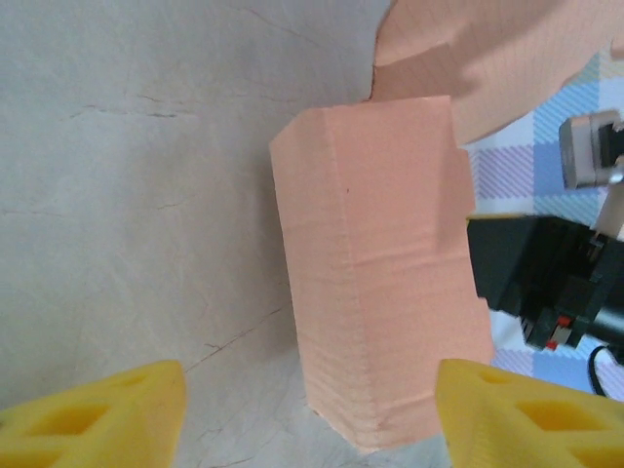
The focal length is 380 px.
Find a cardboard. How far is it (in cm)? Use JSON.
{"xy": [373, 182], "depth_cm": 12.1}
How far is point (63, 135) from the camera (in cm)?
9.1
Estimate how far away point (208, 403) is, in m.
0.13
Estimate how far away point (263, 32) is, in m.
0.15
